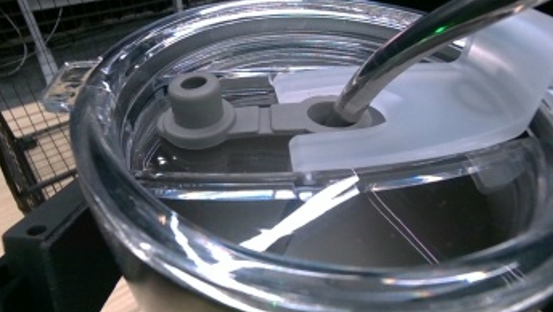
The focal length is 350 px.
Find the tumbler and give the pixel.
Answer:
[351,201]

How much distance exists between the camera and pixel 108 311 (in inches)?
9.79

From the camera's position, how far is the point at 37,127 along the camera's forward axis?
1.304 ft

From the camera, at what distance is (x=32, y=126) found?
40.1 centimetres

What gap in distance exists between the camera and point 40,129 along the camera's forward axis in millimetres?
391
